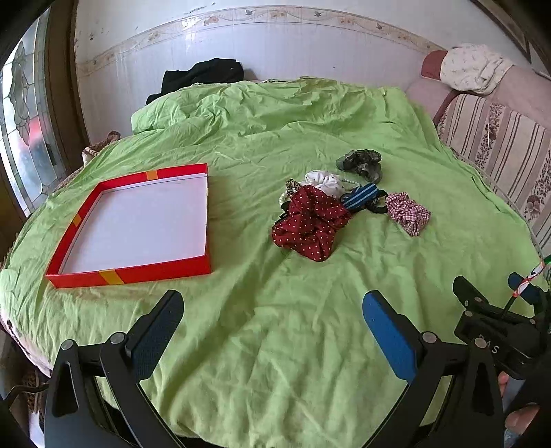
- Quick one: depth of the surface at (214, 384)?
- 14.2 centimetres.
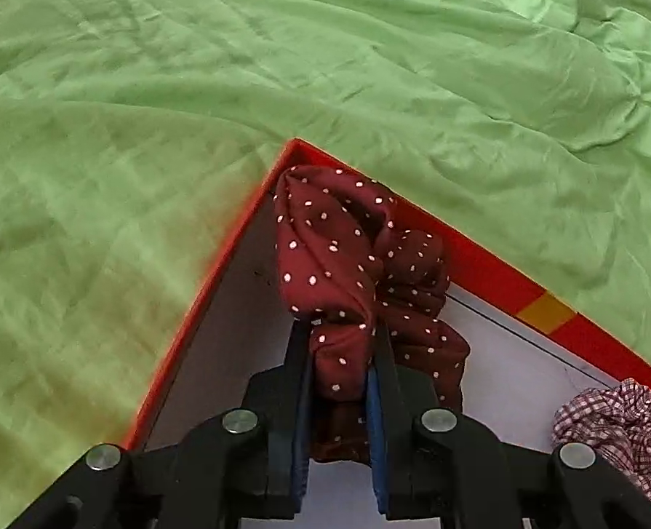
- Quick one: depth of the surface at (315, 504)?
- 12.3 centimetres.
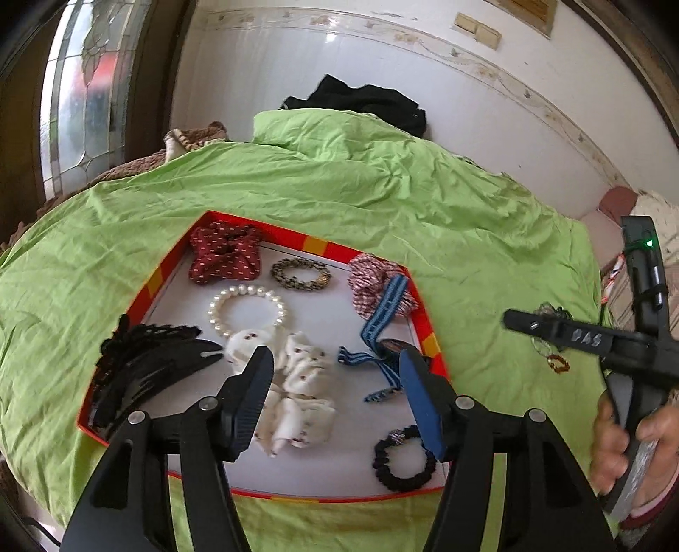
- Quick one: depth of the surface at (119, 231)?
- 22.4 centimetres.
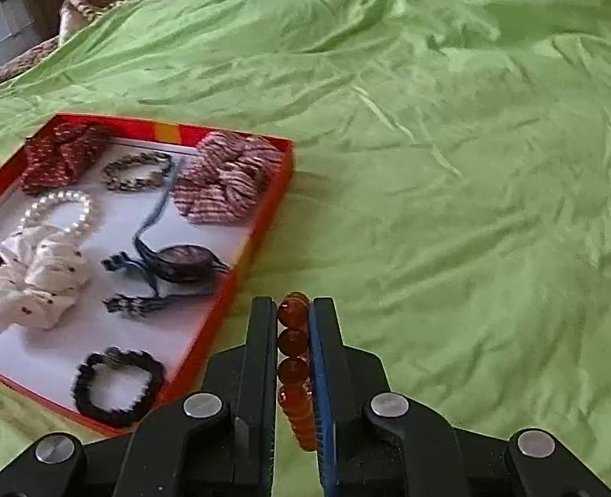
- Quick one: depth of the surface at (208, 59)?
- 54.4 centimetres.
